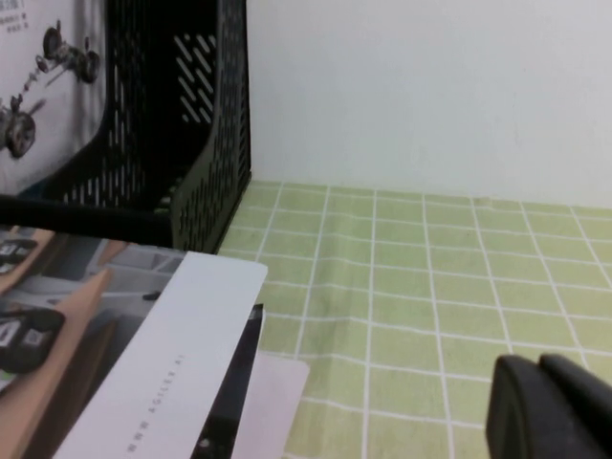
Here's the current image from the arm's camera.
what depth is the flat book at <163, 355> at
(in centimeters) Answer in a sentence.
Measured from the camera, the flat book at <163, 355> is 25.5 centimetres away.
Need the farther of pixel <509, 281> and pixel <355, 370> from the camera. Answer in a sentence.
Checking pixel <509, 281> against pixel <355, 370>, the farther from the camera turns out to be pixel <509, 281>.
What is the depth value of pixel <513, 156>? (in centimeters) Answer in a sentence.
The distance between the lens and pixel <513, 156> is 55.0 centimetres.
Need to know if pixel <504, 398> is further from the camera than pixel <557, 331>.
no
What's the depth to pixel <15, 21>? (in centimeters) Answer in a sentence.
From the lens, pixel <15, 21> is about 38.8 centimetres away.
